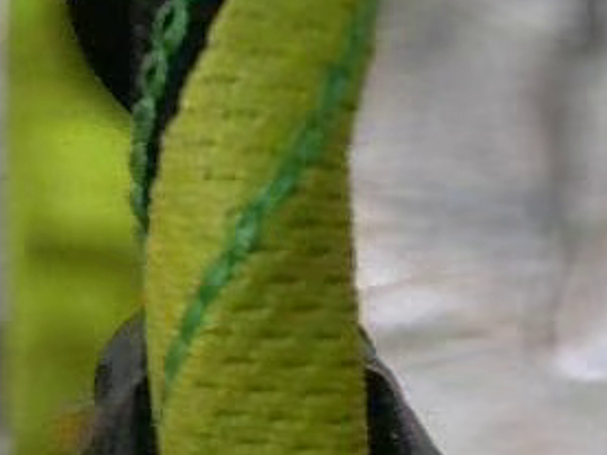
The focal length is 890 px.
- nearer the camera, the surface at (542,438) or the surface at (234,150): surface at (234,150)
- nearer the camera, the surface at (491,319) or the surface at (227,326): surface at (227,326)
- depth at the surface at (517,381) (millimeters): 847
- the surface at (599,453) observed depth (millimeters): 842
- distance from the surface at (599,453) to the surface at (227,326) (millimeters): 856
